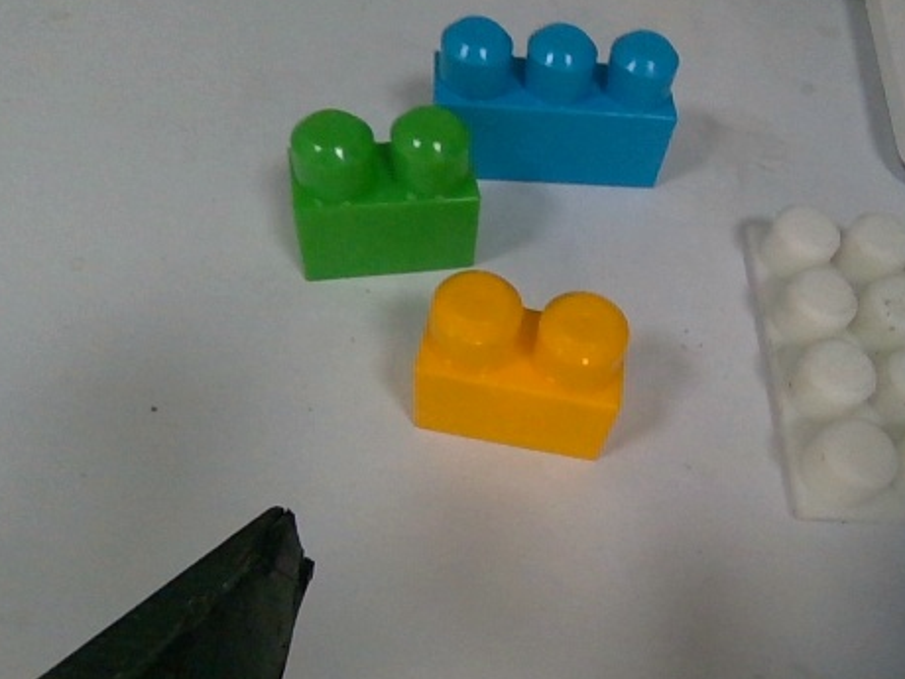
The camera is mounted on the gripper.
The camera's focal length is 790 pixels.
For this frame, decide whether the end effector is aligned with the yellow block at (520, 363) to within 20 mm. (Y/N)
N
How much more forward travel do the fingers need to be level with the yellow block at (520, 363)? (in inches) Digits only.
5.1
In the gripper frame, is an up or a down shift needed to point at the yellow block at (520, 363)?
down
